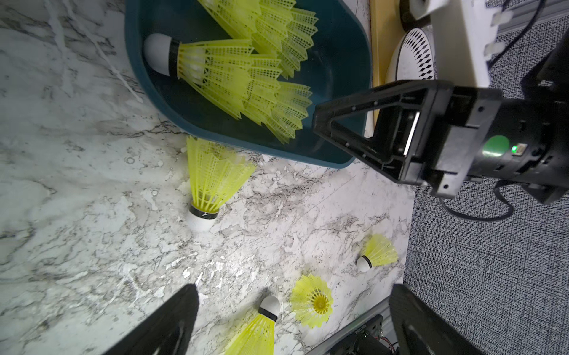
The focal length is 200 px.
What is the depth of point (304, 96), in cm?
19.9
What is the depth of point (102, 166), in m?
0.152
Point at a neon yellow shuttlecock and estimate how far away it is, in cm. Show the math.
Position in the image: (212, 64)
Edges: (163, 74), (251, 79)
Apparent size = √((251 − 163)² + (79 − 74)²) = 88 px
Real size ≈ 6.8 cm
Depth = focal length × real size / apparent size = 200 × 6.8 / 88 = 15.5 cm
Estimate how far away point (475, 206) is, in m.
0.540
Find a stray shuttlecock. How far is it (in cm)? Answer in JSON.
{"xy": [255, 339], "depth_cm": 22.7}
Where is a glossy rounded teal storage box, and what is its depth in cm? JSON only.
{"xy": [336, 68], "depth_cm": 27.7}
